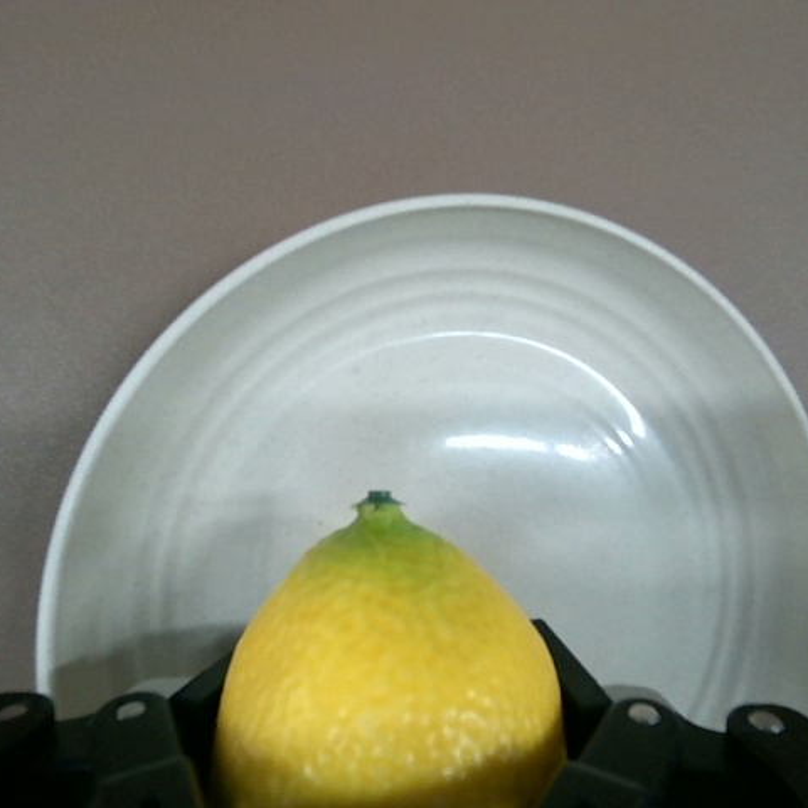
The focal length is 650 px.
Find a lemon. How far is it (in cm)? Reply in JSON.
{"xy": [391, 672], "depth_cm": 9.6}
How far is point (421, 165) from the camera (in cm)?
17.4
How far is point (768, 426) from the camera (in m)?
0.18
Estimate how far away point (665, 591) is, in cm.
17.9
